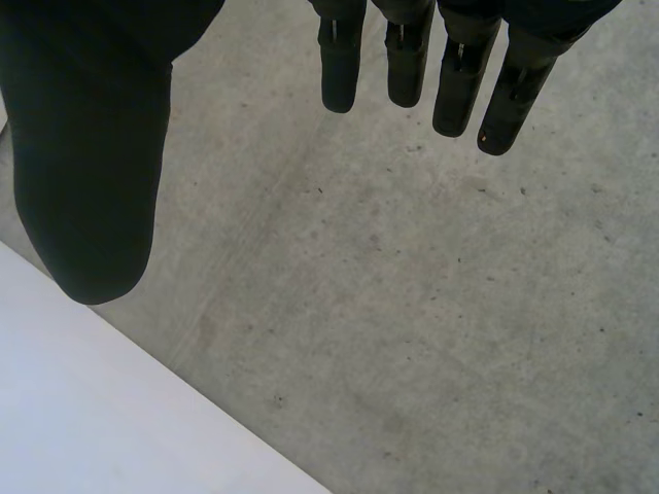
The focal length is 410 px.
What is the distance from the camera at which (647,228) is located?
2.041ft

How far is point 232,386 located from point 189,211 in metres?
0.331

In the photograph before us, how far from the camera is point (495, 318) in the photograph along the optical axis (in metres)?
0.655

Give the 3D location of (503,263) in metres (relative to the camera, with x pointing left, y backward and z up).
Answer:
(-0.288, -0.658, -0.033)

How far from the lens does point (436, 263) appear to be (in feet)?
2.222

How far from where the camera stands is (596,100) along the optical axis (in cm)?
64.4

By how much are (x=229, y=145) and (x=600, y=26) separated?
653mm

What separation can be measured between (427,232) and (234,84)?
45.0 cm

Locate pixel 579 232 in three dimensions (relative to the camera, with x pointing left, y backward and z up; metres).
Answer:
(-0.402, -0.640, 0.018)

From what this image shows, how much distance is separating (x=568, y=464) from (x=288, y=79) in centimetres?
79.2

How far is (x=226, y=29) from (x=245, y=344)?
0.594m

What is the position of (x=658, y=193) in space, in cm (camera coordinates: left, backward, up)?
(-51.5, -62.2, 7.7)

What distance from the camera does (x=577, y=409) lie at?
2.053 ft

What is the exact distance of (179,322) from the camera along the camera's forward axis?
75.3cm

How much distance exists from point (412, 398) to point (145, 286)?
1.726 ft

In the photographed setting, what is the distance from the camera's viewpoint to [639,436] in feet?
1.997

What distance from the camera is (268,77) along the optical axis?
2.459 ft

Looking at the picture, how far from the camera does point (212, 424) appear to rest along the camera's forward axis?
67.2cm
